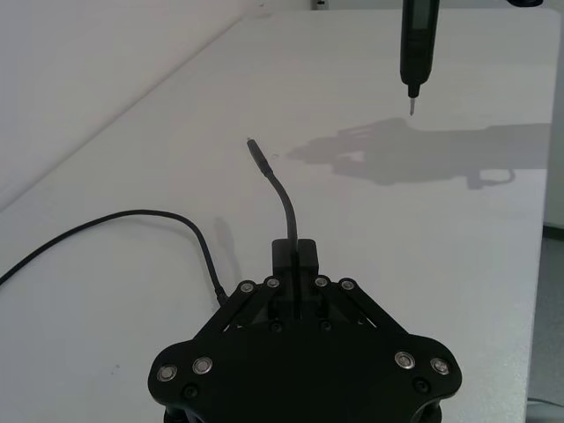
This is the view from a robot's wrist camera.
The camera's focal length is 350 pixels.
the surface at (400,253) depth (from camera): 27.1 centimetres
the surface at (132,47) depth (from camera): 50.2 centimetres
the surface at (499,88) depth (from camera): 41.5 centimetres
the surface at (367,371) depth (from camera): 10.0 centimetres
the surface at (67,50) depth (from camera): 42.1 centimetres
the surface at (207,359) depth (from camera): 10.5 centimetres
